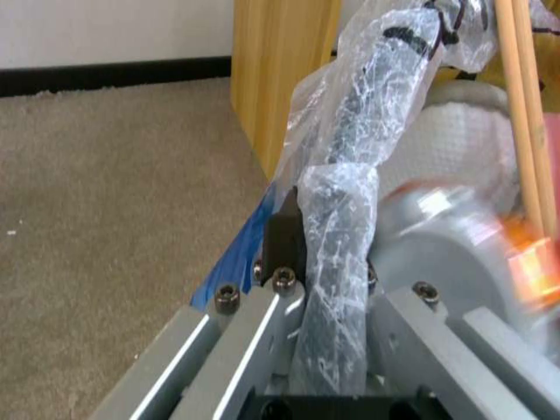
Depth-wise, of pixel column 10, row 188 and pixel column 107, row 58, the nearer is pixel column 10, row 188.
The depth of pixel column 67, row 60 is 706mm.
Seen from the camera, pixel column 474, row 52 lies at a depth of 125mm.
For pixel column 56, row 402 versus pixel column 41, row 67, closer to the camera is pixel column 56, row 402.
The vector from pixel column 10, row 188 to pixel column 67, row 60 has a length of 301mm.
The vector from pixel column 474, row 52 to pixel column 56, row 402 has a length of 506mm.
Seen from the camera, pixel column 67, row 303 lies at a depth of 436mm.
